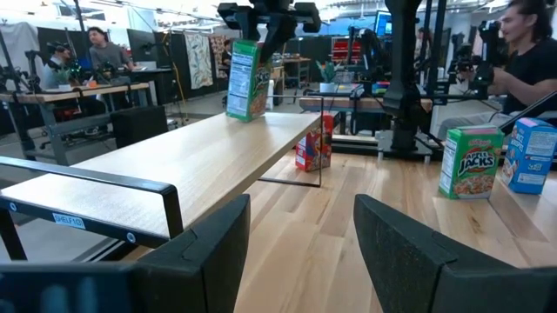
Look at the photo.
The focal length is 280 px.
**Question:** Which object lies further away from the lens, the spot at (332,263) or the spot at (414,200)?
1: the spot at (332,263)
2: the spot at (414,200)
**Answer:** 2

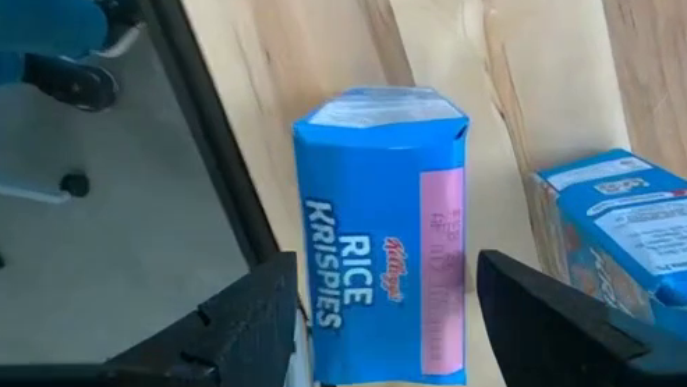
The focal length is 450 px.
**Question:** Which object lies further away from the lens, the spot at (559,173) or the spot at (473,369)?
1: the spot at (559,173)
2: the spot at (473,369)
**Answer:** 2

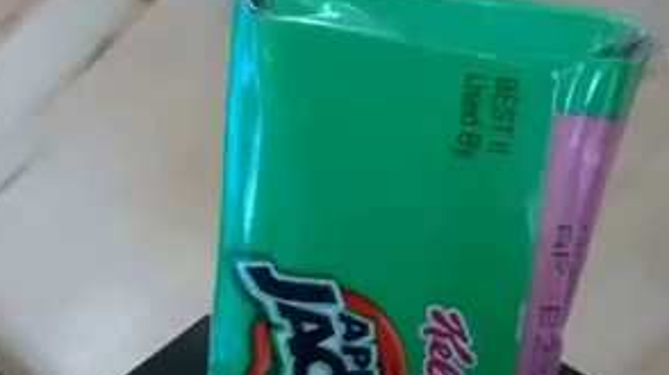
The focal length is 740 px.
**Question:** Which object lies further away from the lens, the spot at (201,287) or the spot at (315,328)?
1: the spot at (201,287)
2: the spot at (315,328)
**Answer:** 1

